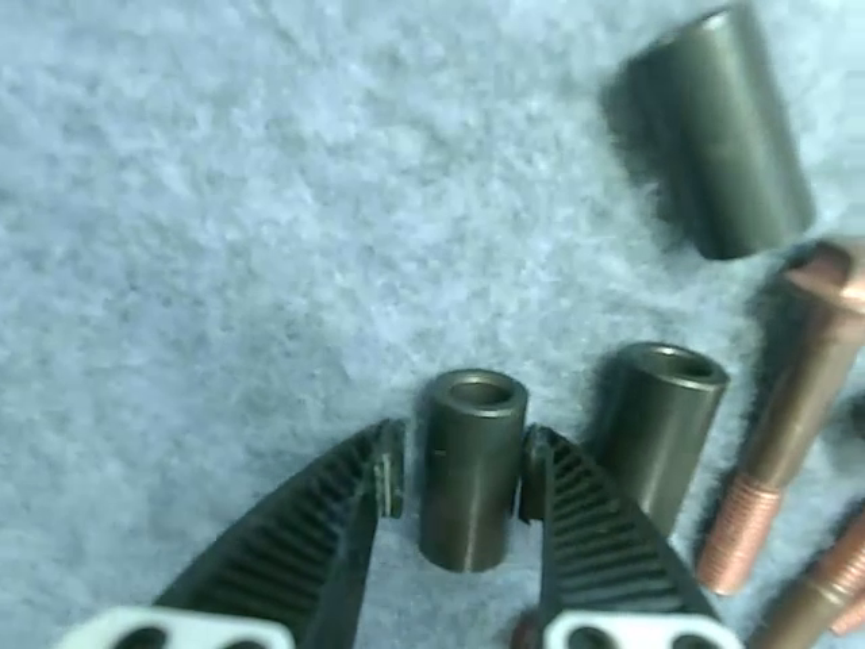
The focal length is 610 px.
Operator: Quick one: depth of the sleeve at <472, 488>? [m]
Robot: That's 0.107 metres.
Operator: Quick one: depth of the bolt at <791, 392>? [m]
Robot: That's 0.105 metres.
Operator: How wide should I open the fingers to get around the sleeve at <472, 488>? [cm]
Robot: Close to 1.8 centimetres.
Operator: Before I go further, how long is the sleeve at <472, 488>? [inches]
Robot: Roughly 1.5 inches.
